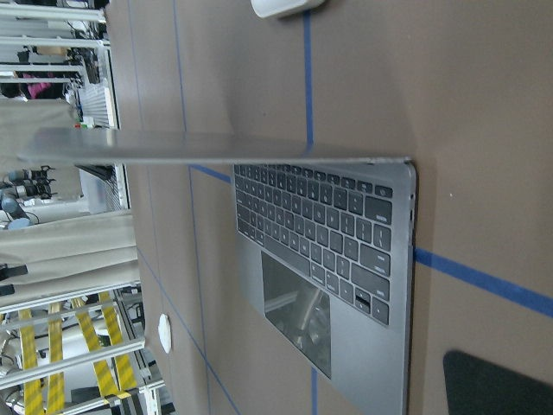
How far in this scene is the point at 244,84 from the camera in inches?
18.13

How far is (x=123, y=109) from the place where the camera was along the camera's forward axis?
4.175 feet

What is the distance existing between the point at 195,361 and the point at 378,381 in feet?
2.197

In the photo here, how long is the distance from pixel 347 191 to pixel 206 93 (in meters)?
0.344

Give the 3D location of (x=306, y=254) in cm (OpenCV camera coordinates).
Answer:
(2.8, 4.6, 37.8)

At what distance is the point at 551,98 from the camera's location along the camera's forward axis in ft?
0.591

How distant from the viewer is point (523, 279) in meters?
0.205

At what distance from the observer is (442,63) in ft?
0.745

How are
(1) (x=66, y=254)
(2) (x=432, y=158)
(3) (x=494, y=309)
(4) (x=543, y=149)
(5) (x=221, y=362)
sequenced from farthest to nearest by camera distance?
(1) (x=66, y=254)
(5) (x=221, y=362)
(2) (x=432, y=158)
(3) (x=494, y=309)
(4) (x=543, y=149)

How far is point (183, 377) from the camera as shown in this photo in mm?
1047

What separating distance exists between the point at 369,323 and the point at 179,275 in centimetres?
68.3

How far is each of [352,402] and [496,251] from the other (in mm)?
204

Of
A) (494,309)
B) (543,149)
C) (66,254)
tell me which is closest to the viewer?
(543,149)

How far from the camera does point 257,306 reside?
1.680ft

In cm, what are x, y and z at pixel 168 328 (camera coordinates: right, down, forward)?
(-30.0, 34.1, 111.2)

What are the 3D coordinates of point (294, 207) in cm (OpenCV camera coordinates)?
(1.7, 0.1, 38.6)

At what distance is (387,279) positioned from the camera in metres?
0.284

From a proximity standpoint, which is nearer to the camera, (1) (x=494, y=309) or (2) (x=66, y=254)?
(1) (x=494, y=309)

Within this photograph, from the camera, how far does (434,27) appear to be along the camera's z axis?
0.748 feet

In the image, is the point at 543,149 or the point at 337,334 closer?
the point at 543,149

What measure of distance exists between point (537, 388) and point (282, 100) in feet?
0.990

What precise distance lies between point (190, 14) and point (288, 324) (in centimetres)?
46.2

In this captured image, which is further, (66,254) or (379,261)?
(66,254)
